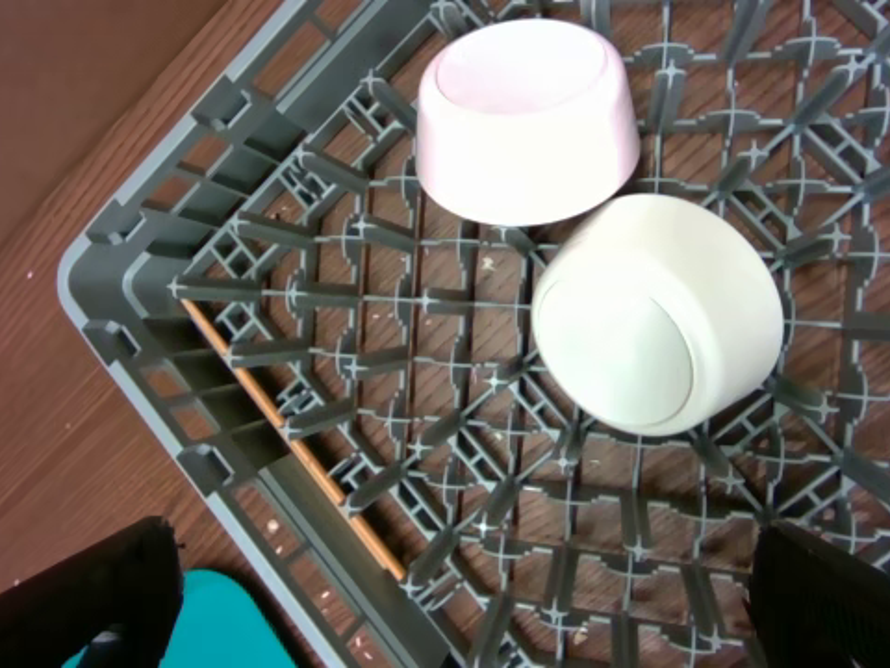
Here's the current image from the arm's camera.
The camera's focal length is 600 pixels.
Query: Turning the photo upside down by flipping it top to bottom, on which side would the white bowl at (657, 305) appear, right or left?
Result: right
Query: If the camera image were accidentally flipped horizontally twice, which side of the gripper would the thin wooden stick at (368, 537) be on, left or right?
Result: left
